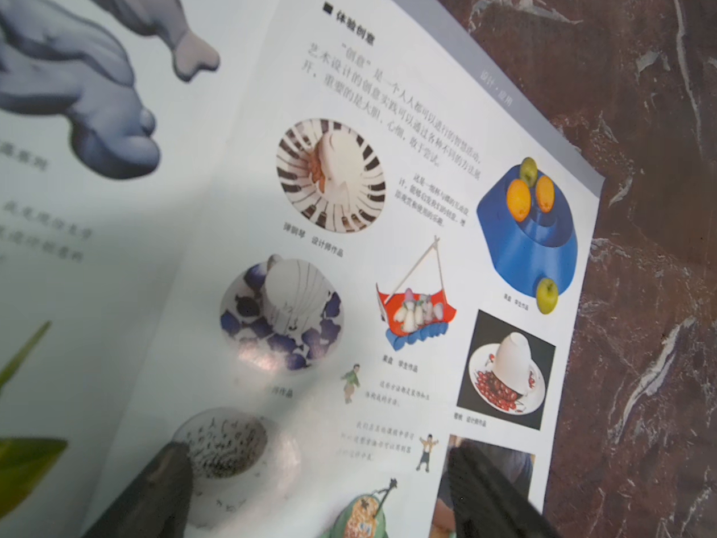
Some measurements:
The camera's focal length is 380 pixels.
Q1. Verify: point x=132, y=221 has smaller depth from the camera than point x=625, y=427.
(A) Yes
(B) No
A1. A

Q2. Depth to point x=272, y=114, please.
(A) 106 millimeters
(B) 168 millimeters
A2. A

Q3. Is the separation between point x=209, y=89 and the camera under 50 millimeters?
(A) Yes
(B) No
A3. B

